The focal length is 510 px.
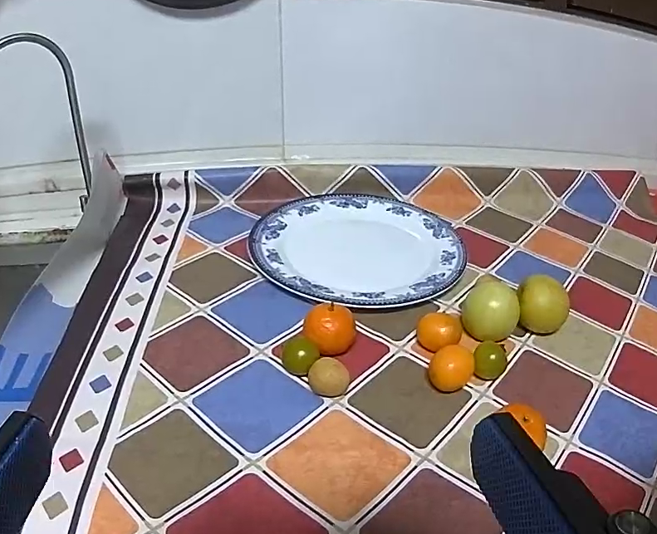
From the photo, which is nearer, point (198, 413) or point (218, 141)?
point (198, 413)

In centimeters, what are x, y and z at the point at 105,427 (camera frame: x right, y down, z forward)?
(-15.1, 11.1, 31.5)

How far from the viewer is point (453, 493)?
11.27 inches

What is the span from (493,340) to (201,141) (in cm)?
41.3

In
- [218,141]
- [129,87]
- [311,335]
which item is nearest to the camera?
[311,335]

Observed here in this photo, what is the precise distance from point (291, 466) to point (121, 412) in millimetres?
127

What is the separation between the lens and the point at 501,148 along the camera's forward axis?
653 millimetres

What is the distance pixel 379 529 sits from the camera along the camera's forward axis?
265mm

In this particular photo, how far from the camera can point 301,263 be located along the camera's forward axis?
49.6cm

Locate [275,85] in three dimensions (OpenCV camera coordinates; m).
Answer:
(-0.059, -0.216, 0.576)

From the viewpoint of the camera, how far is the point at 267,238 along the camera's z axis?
519 millimetres

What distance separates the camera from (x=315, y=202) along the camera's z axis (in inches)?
23.24

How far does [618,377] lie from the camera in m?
0.375

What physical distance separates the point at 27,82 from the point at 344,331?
492 millimetres

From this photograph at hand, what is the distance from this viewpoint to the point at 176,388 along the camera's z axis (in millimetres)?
352

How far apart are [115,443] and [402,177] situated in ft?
1.497

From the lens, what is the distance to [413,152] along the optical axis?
638 millimetres

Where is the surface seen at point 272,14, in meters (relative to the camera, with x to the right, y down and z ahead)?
(-0.056, -0.288, 0.529)

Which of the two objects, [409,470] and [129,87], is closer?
[409,470]

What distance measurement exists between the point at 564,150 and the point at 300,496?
603 millimetres

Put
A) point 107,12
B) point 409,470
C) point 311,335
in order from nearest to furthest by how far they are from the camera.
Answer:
1. point 409,470
2. point 311,335
3. point 107,12

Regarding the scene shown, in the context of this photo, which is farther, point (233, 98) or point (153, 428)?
point (233, 98)

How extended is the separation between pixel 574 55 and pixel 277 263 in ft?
1.601
